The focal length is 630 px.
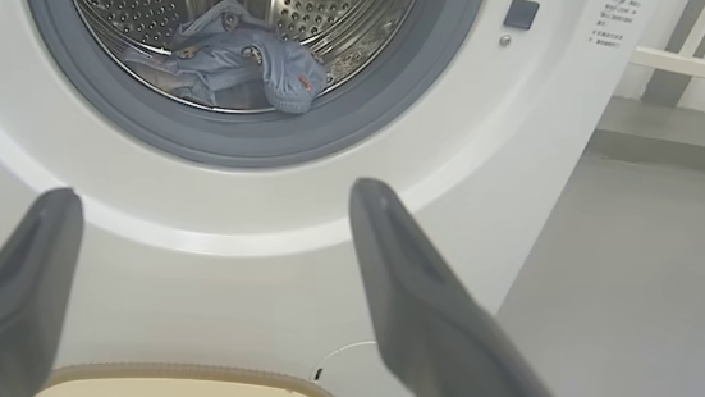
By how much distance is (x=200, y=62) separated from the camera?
0.545m

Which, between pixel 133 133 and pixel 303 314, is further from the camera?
pixel 303 314

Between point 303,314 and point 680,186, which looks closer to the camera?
point 303,314

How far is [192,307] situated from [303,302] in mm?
101

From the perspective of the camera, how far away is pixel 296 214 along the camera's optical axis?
0.547m

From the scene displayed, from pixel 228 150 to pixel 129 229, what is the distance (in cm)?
10.6

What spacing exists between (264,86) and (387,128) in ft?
0.364

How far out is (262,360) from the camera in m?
0.615

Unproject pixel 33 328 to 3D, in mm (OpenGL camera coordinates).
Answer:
(-41, -17, -76)

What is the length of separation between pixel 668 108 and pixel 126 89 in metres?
1.831

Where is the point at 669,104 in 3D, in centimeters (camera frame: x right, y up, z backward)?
(90.0, 27.5, -195.0)

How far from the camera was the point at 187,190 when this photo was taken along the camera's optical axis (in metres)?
0.509

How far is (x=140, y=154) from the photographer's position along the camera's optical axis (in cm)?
48.0

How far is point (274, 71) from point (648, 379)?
0.724 m

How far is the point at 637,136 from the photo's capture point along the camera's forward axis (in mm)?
1656

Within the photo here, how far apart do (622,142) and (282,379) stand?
1.350m

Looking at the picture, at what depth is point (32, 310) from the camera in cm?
7.6

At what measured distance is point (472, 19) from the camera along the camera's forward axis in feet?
1.583

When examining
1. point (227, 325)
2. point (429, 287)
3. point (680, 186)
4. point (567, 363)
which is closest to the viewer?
point (429, 287)

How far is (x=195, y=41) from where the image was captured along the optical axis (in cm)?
57.5

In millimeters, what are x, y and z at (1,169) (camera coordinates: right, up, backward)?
(-263, 19, -434)

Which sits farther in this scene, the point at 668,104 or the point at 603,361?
the point at 668,104

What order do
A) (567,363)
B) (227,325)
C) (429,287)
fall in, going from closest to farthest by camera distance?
(429,287) → (227,325) → (567,363)
